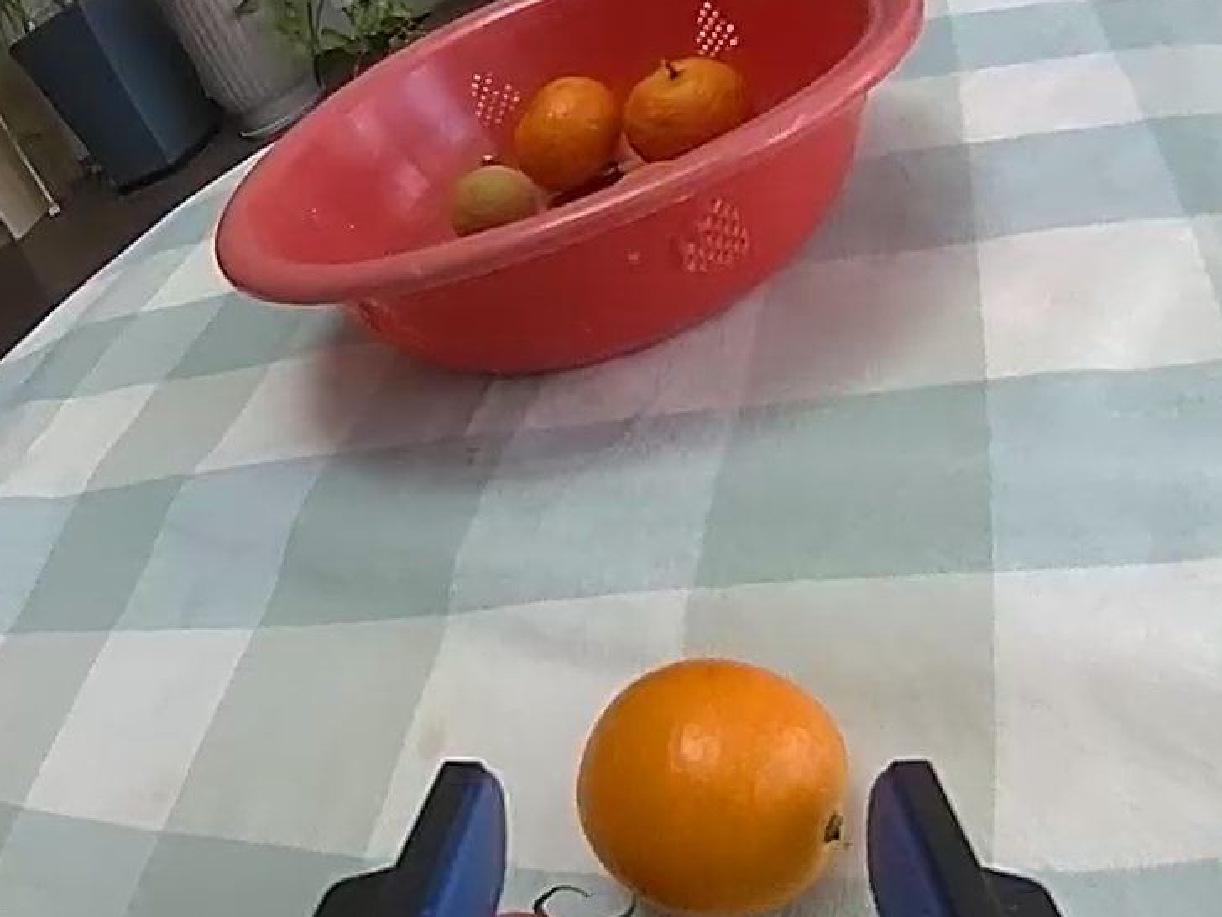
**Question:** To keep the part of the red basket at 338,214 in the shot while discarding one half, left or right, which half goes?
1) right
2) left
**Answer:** 1

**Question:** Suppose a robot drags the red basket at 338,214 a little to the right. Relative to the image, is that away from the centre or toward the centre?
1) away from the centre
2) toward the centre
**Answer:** 2

